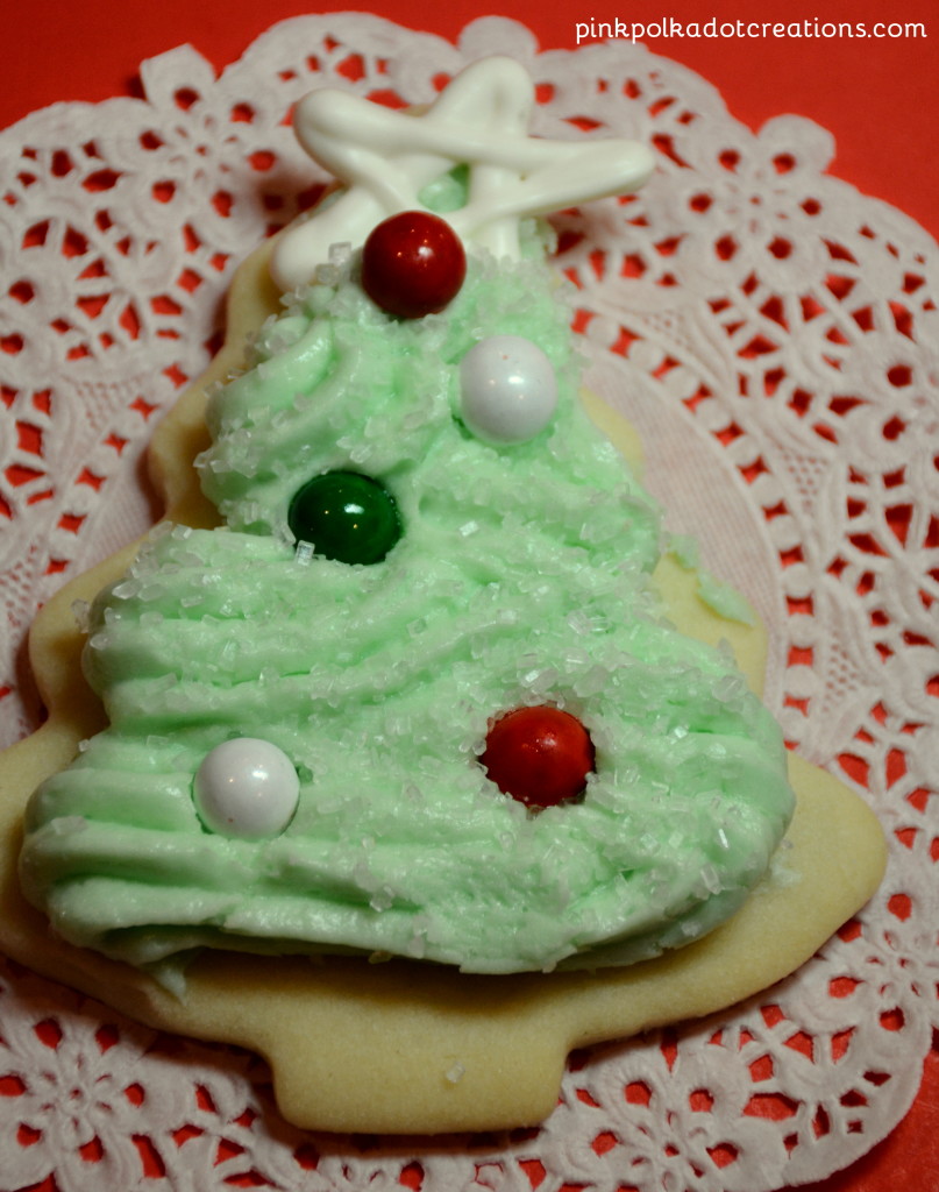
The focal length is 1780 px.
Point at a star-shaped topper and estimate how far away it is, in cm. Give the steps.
Position in the image: (435, 150)
Opposite edges: (278, 243), (649, 150)
Apparent size = √((649 − 278)² + (243 − 150)²) = 382 px
True size ≈ 4.2 cm
Distance = focal length × true size / apparent size = 1780 × 4.2 / 382 = 19.6 cm
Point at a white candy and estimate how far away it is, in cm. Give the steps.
Position in the image: (506, 390)
Opposite edges: (504, 335), (509, 442)
Apparent size = √((509 − 504)² + (442 − 335)²) = 107 px
True size ≈ 1.1 cm
Distance = focal length × true size / apparent size = 1780 × 1.1 / 107 = 18.3 cm
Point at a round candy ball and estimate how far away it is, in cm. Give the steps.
Position in the image: (346, 517)
Opposite edges: (291, 503), (400, 531)
Apparent size = √((400 − 291)² + (531 − 503)²) = 113 px
True size ≈ 1.1 cm
Distance = focal length × true size / apparent size = 1780 × 1.1 / 113 = 17.3 cm
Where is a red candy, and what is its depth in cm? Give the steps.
Position in the image: (539, 756)
Opposite edges: (486, 745), (592, 765)
Apparent size = √((592 − 486)² + (765 − 745)²) = 108 px
True size ≈ 1.0 cm
Distance = focal length × true size / apparent size = 1780 × 1.0 / 108 = 16.5 cm
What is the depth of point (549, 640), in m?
0.178
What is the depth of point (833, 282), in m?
0.215
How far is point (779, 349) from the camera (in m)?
0.213
